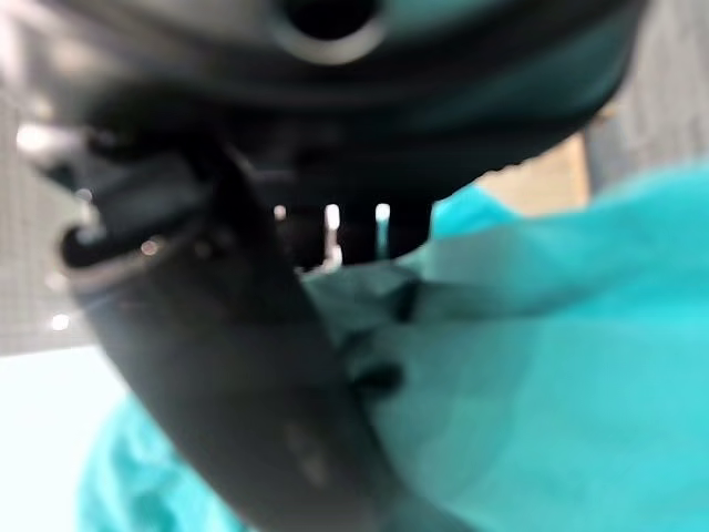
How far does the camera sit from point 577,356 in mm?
78

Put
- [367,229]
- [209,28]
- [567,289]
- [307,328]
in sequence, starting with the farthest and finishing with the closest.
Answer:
[367,229] → [567,289] → [307,328] → [209,28]

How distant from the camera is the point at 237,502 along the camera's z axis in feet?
0.219

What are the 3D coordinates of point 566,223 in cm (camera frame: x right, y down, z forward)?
(5.5, -1.4, 8.8)

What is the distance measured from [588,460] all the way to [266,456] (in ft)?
0.219

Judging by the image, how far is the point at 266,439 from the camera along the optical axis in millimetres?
63

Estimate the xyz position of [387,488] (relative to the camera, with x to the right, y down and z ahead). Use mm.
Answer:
(7, 45, 71)

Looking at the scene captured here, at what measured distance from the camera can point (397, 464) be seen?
73mm

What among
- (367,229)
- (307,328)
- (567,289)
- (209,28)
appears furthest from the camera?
(367,229)

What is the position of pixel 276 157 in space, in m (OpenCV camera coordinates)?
(-0.015, -0.023, 0.063)

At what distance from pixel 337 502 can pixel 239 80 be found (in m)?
0.076

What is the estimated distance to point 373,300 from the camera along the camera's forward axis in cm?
8.4

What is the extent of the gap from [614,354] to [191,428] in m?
0.091

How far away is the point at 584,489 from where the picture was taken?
0.070 m

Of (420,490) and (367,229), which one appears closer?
(420,490)

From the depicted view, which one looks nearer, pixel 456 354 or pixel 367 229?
pixel 456 354

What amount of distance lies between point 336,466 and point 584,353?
0.202ft

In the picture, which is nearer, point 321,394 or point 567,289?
point 321,394

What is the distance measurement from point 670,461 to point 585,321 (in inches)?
1.23

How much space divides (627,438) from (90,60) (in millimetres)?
116

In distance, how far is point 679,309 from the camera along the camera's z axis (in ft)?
0.254

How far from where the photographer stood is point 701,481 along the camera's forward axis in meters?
0.065

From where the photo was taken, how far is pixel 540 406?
0.075m
